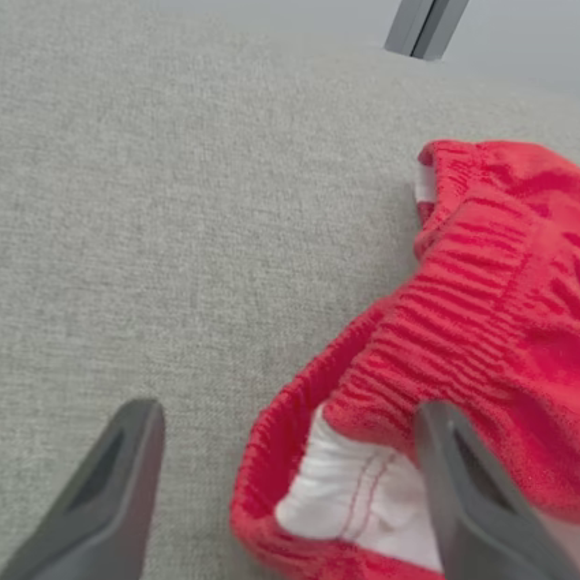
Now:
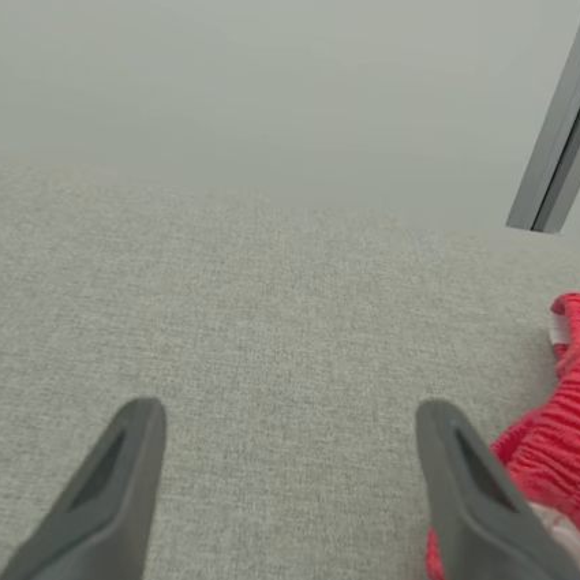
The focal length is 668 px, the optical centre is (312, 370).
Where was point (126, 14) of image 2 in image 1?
out of view
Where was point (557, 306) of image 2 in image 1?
[425, 155]
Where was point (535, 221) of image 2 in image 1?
[417, 45]
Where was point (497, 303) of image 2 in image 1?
[358, 148]
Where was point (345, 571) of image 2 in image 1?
hidden
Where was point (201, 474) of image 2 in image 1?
out of view
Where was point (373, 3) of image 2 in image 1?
out of view
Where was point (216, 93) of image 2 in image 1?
out of view
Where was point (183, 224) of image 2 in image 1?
out of view
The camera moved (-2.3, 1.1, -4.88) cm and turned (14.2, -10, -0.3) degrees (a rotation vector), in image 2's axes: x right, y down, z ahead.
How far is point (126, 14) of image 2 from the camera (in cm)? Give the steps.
In image 1: out of view, so can't triangulate
Estimated depth ≈ 62.0 cm
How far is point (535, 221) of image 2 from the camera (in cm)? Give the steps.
In image 1: (417, 45)
Lens distortion: small
Without the rotation = (417, 45) rotated by (-14.2, 10, 0.3) degrees = (529, 223)
Disparity in x = 529 − 535 = -6 px, too small to triangulate
Estimated depth ≈ 74.1 cm
